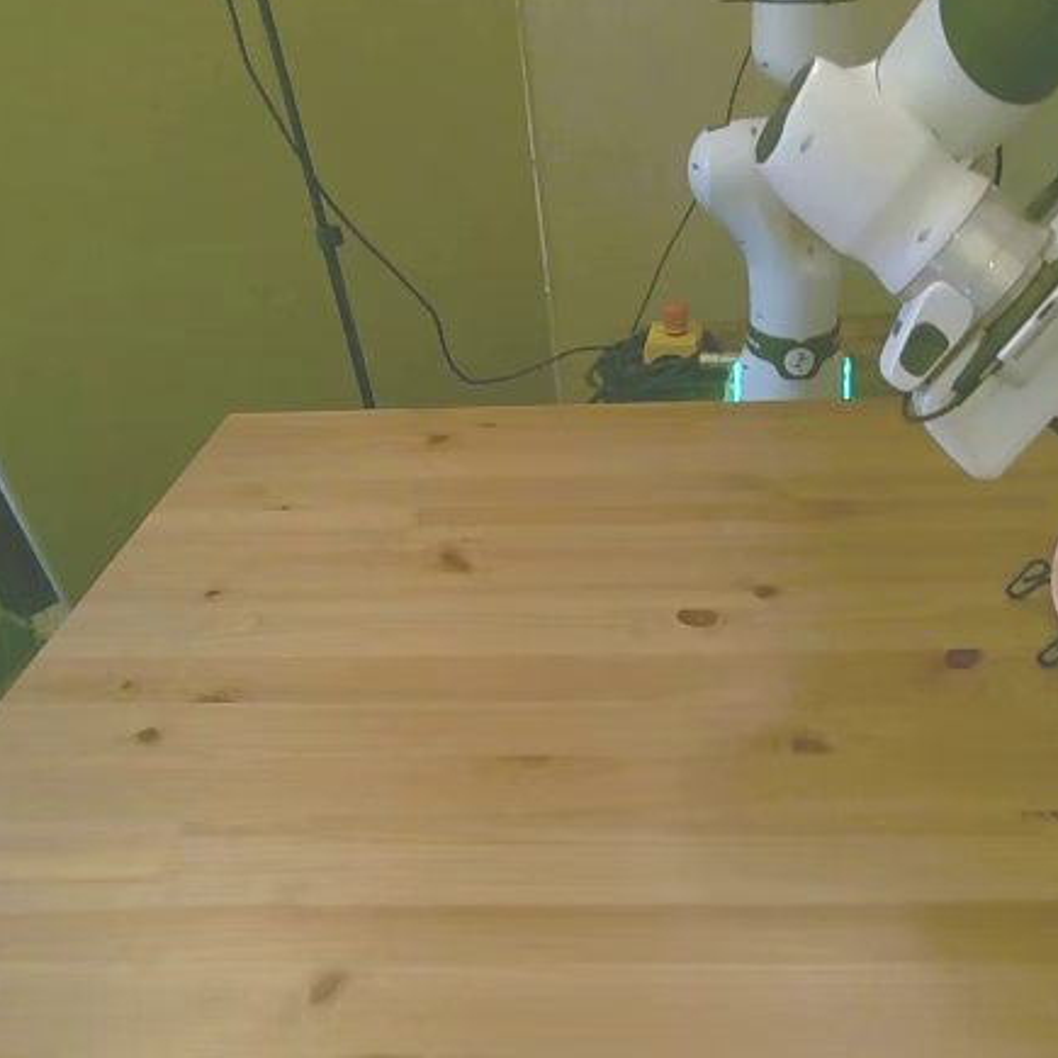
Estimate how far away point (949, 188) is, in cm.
55.5
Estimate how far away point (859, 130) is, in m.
0.549
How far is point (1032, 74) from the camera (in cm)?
53.6
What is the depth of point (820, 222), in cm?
57.8
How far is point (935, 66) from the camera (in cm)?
56.1
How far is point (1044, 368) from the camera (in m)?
0.586
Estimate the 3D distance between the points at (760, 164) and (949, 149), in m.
0.120
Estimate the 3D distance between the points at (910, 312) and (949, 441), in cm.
8.4
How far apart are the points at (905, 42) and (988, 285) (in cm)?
15.9
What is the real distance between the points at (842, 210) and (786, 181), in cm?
3.8
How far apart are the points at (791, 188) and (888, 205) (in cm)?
5.9
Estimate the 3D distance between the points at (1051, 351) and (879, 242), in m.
0.126
